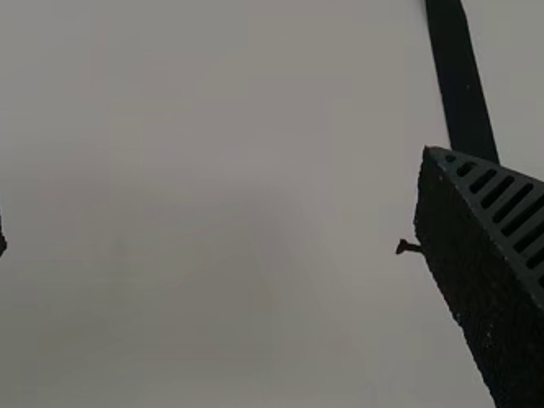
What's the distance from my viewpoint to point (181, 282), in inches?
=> 11.8
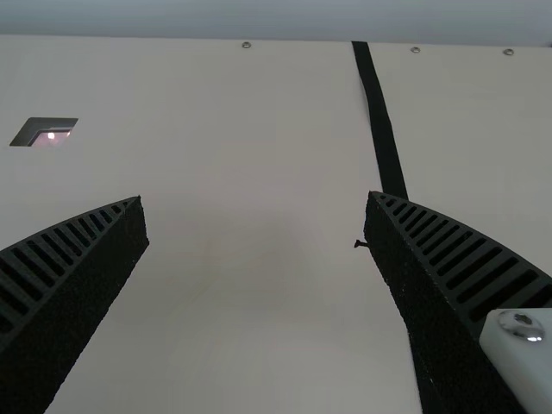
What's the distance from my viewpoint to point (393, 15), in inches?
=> 20.7
